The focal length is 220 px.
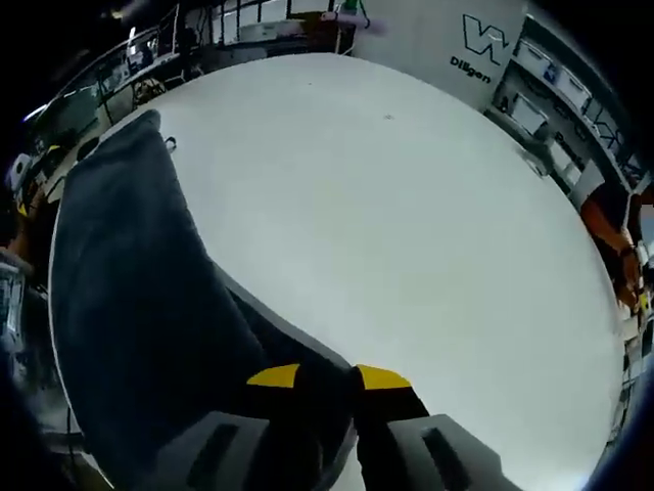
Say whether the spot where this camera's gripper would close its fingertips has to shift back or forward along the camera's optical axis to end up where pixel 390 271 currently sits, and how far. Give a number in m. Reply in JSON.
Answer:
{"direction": "forward", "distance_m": 0.031}

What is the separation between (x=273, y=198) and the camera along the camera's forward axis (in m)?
0.180

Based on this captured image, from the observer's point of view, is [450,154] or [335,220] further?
[450,154]

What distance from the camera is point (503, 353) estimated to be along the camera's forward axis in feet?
0.439

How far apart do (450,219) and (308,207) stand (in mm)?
143

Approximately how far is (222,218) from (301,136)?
146 millimetres

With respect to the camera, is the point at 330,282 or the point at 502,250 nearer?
the point at 330,282

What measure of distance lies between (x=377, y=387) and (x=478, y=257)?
0.171 m

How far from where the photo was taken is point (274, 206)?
176 mm

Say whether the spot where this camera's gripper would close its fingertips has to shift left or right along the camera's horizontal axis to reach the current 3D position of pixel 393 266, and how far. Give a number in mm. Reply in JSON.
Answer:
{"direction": "right", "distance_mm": 39}

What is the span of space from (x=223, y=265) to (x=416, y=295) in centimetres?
14.7

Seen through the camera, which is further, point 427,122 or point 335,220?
point 427,122

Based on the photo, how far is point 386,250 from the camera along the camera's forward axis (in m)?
0.167

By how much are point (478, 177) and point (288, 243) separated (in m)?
0.293

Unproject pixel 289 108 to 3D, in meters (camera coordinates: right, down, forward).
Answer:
(-0.061, -0.242, 0.271)

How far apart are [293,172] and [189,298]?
0.149 meters

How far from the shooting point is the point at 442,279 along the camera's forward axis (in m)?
0.161

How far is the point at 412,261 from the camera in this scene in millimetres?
165

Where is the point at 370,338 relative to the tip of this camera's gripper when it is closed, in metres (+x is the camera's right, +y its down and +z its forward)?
(0.017, -0.006, 0.008)

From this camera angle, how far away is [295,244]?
0.530ft

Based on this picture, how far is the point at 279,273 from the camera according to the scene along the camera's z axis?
15.0cm

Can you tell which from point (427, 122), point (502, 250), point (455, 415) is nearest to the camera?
point (455, 415)

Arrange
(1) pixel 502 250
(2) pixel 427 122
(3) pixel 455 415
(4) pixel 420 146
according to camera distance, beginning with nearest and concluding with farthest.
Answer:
(3) pixel 455 415
(1) pixel 502 250
(4) pixel 420 146
(2) pixel 427 122

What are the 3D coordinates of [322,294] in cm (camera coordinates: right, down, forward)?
(-0.4, 2.1, 14.6)

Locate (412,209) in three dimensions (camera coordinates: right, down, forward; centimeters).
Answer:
(8.1, -5.2, 19.2)

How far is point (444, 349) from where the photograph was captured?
0.441 ft

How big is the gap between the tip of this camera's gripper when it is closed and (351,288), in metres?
0.044
